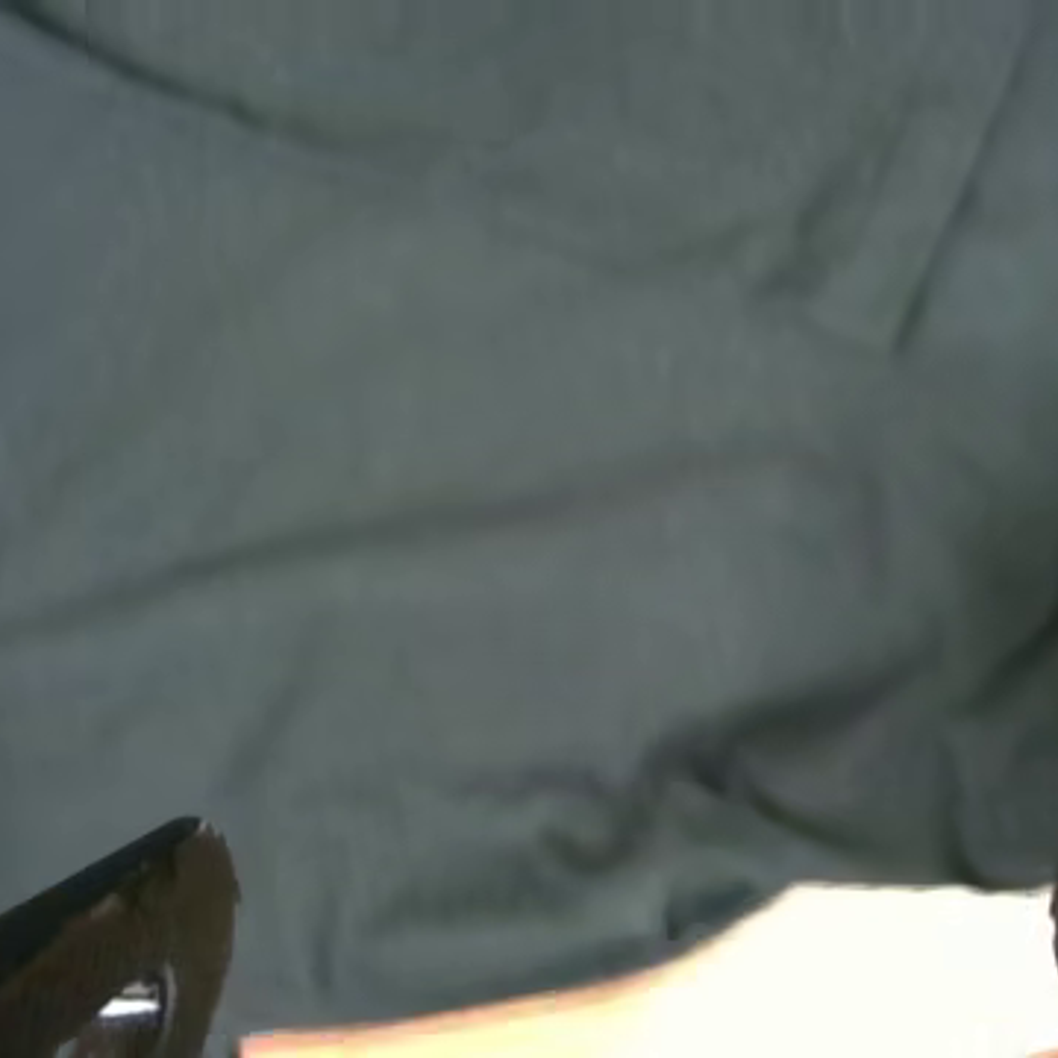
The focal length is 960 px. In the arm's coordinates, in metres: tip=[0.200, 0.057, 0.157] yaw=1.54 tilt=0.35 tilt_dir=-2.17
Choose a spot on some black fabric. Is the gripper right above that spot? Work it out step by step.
Black fabric: at (509, 445)
Where the gripper would land: (832, 513)
Error right in the picture ≈ -0.092 m
Error up in the picture ≈ 0.013 m
Picture right, in the arm's axes = (cos(yaw), sin(yaw)) = (cos(1.54), sin(1.54)) = (0.031, 1.000)
Picture up, in the arm's axes = (-sin(yaw), cos(yaw)) = (-1.000, 0.031)
Move = error right * picture right + error up * picture up = -0.092 * (0.031, 1.000) + 0.013 * (-1.000, 0.031) = (-0.016, -0.092) m
Target = tip + move = (0.200, 0.057) + (-0.016, -0.092) = (0.184, -0.035) m
Length of the move = sqrt((-0.016)^2 + (-0.092)^2) = 0.093 m
Lined up (within 0.02 m)? 0.093 >= 0.02, so no
